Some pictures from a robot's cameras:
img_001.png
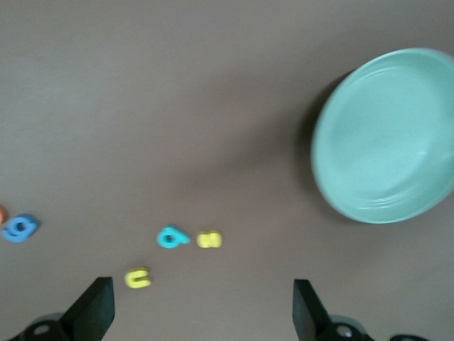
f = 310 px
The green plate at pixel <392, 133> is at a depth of 14.4 inches.
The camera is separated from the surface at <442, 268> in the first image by 17.2 inches.
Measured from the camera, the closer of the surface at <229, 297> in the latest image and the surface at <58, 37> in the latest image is the surface at <58, 37> in the latest image.
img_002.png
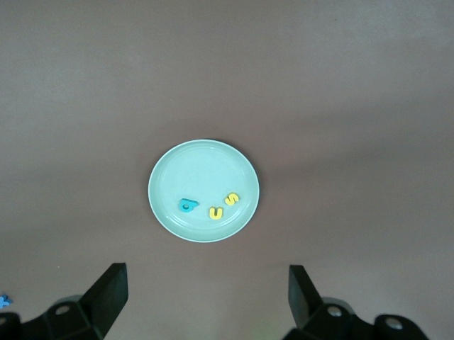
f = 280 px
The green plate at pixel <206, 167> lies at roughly 19.8 inches from the camera.
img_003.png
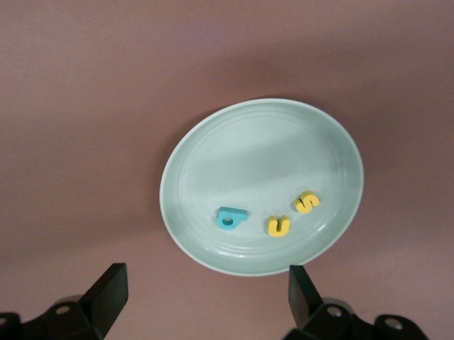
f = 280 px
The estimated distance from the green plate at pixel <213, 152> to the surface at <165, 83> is 3.0 inches.
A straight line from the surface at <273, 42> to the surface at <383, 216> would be 9.3 inches long.
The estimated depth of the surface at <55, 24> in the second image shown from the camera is 16.6 inches.
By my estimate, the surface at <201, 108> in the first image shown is 13.0 inches from the camera.
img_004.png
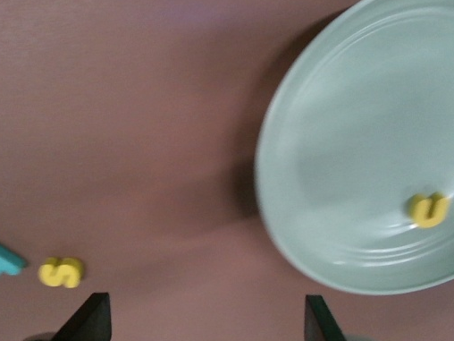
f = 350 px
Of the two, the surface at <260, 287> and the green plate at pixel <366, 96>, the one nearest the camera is the green plate at pixel <366, 96>.
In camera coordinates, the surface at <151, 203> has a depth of 8.9 inches.
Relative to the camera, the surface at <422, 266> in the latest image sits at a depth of 9.6 inches.
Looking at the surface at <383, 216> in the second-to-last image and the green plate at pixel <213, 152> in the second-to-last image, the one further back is the surface at <383, 216> in the second-to-last image.
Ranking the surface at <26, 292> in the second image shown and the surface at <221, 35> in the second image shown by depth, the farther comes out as the surface at <26, 292> in the second image shown.
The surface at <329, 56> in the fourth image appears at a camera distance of 7.5 inches.
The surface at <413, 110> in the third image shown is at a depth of 10.5 inches.
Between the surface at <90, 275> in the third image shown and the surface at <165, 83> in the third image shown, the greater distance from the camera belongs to the surface at <90, 275> in the third image shown.
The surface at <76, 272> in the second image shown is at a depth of 21.8 inches.
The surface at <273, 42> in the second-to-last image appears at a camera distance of 9.0 inches.
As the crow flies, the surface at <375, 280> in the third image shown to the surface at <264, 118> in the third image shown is 11.1 inches.
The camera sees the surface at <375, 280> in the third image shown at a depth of 14.5 inches.
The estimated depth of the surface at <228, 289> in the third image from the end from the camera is 23.1 inches.
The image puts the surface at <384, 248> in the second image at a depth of 22.7 inches.
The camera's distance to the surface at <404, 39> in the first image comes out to 13.3 inches.
